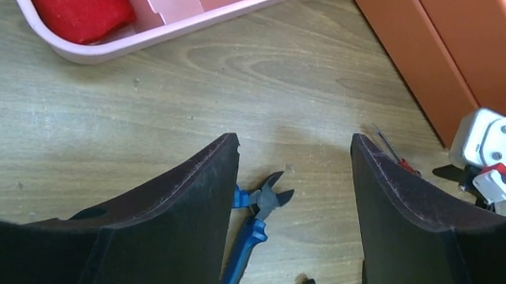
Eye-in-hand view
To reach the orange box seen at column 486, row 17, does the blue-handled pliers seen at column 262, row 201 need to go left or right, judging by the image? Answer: right
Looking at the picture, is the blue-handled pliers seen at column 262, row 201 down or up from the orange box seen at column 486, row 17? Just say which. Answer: down
